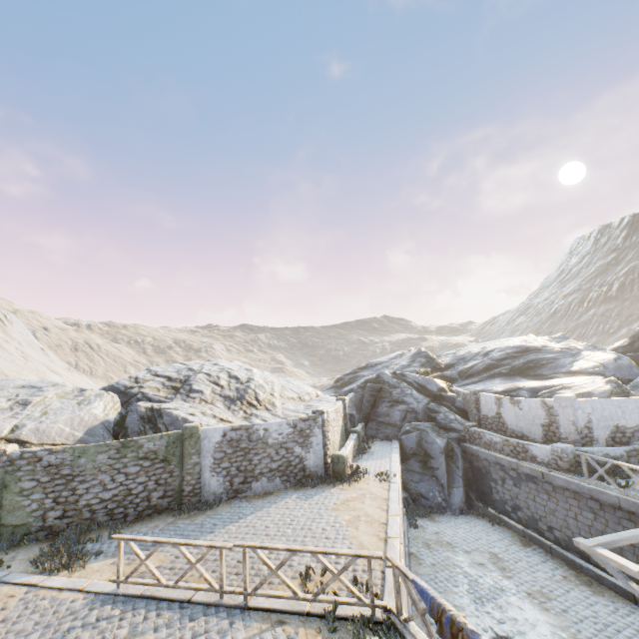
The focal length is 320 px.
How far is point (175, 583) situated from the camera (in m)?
7.76

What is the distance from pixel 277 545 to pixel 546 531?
13646 millimetres

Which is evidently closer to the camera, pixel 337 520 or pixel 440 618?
pixel 440 618

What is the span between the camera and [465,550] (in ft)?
47.2

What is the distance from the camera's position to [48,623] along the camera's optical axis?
711 centimetres

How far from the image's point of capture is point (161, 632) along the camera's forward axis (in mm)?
6648

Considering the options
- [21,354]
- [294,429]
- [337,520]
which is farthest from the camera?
[21,354]

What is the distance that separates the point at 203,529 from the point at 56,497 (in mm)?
5533

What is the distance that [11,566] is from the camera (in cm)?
944

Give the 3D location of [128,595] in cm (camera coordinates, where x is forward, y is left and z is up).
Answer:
(782, 468, -675)

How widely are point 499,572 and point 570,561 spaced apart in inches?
115

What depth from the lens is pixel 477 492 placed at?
60.8ft

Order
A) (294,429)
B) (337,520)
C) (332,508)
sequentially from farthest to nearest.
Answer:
1. (294,429)
2. (332,508)
3. (337,520)

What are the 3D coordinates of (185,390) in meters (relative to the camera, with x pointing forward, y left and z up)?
(20.88, 8.77, -4.66)

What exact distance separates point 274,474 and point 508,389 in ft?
60.5

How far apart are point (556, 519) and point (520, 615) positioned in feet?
16.2

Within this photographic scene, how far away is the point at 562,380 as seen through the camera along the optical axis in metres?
23.8

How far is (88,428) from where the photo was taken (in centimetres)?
1480

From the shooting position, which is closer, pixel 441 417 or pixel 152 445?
pixel 152 445

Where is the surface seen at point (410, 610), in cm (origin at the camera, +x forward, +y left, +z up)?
(1067, -305, -972)

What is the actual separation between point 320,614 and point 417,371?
24.3 metres

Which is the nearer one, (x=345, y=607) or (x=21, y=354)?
(x=345, y=607)

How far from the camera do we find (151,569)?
794cm
